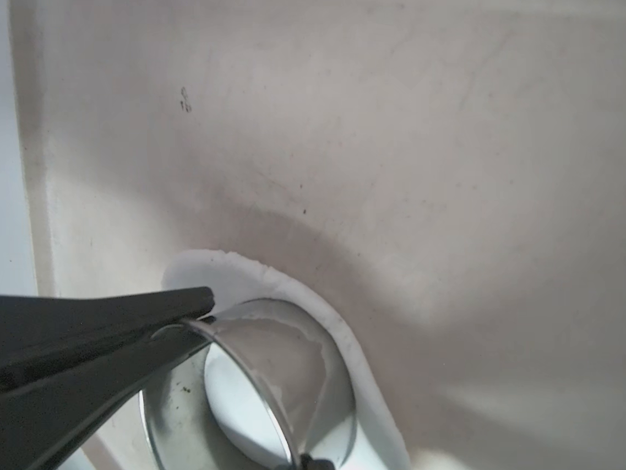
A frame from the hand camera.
The 3D distance between the spot at (494, 257) and the spot at (410, 102) comes to 1.4 inches.
The z-distance from the camera to the spot at (522, 298) is 3.3 inches.
When the spot at (221, 50) and the spot at (494, 257) are compared by distance to the camera, the closer is the spot at (494, 257).
The real-world distance between the spot at (562, 353) and the spot at (313, 54) is approximately 3.3 inches.
Measured point to point, the spot at (469, 222) and the spot at (522, 298) are 0.7 inches apart.
The spot at (410, 102) sits 3.4 inches from the camera.
